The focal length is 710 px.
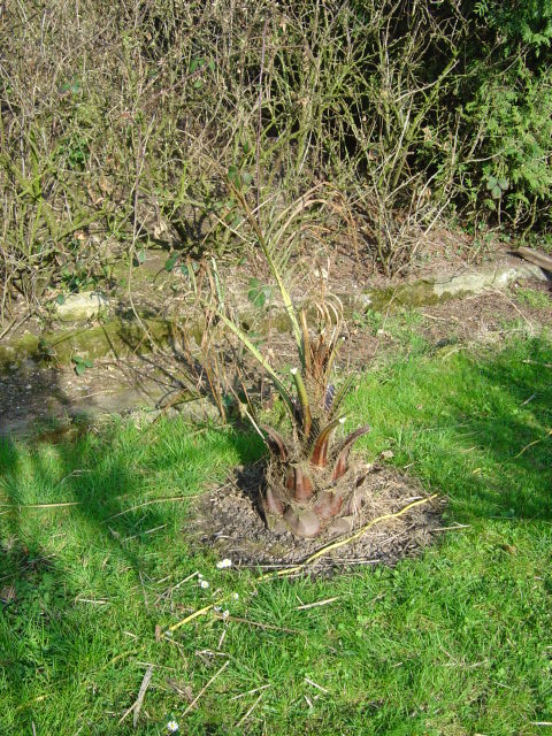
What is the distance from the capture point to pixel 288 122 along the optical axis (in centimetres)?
594

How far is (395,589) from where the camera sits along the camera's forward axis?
3.25m

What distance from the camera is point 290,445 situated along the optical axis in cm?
351

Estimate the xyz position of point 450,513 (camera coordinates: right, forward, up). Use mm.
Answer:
(920, 3760, -768)

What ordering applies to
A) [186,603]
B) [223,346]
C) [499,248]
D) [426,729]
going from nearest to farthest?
[426,729]
[186,603]
[223,346]
[499,248]

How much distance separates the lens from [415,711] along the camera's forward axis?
274 cm

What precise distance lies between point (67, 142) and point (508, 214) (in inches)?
176

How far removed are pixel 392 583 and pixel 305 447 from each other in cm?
75

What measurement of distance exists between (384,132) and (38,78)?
339 cm

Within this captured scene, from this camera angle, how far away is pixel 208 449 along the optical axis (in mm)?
4176

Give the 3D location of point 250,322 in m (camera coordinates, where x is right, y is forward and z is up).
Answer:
(-0.21, 5.73, 0.37)

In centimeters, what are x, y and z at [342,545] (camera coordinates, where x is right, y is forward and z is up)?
(33, 354, -88)

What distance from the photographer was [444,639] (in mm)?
3012

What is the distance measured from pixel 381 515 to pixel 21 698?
1875 mm

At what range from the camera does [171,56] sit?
17.5ft

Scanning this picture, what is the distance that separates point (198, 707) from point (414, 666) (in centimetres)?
88

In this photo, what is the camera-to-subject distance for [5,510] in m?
3.72

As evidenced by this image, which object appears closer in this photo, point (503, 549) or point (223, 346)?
point (503, 549)

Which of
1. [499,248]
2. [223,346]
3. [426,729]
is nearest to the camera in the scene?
[426,729]

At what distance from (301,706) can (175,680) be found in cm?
51

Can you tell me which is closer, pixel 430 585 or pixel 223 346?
pixel 430 585

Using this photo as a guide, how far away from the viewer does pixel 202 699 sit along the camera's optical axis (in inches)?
109

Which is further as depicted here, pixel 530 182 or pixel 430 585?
pixel 530 182
